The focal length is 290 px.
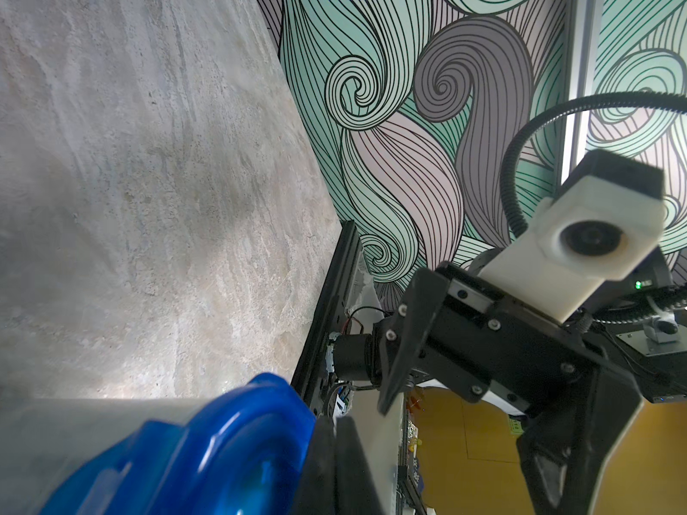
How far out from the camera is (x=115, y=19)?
0.201 m

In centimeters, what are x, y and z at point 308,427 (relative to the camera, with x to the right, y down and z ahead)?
(-1.3, 5.7, 10.1)

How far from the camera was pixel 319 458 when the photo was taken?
0.234 feet

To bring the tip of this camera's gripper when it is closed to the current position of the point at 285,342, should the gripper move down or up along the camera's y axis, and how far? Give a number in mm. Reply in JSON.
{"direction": "down", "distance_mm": 44}

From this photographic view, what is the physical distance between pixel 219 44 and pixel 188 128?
0.394 ft

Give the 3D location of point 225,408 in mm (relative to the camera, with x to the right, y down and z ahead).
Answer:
(-32, 38, 76)

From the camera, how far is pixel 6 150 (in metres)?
0.138

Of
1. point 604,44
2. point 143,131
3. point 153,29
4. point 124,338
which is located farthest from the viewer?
point 604,44

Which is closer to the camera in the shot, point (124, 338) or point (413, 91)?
point (124, 338)

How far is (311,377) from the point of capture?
0.380 meters

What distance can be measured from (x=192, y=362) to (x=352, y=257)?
418 mm

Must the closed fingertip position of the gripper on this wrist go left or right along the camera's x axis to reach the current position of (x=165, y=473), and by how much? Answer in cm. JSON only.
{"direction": "left", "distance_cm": 3.8}

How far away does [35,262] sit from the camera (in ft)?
0.464

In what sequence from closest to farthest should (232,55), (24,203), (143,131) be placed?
(24,203)
(143,131)
(232,55)

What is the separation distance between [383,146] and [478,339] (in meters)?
0.456

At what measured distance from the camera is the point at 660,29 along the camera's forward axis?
0.429 m

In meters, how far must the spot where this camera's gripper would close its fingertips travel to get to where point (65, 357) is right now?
0.154

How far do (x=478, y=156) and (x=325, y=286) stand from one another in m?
0.363

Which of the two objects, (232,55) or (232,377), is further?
(232,55)

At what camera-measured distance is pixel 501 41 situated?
45.8 centimetres

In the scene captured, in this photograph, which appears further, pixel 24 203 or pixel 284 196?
pixel 284 196

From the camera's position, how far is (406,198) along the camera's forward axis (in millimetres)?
614

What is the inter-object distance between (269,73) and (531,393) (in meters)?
0.443

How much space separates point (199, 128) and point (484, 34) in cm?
44.7

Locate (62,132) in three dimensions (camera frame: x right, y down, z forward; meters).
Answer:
(-0.163, -0.068, 0.161)

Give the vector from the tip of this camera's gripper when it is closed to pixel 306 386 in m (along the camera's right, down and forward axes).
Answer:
(-0.044, 0.102, 0.272)

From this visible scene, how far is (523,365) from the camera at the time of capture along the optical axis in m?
0.171
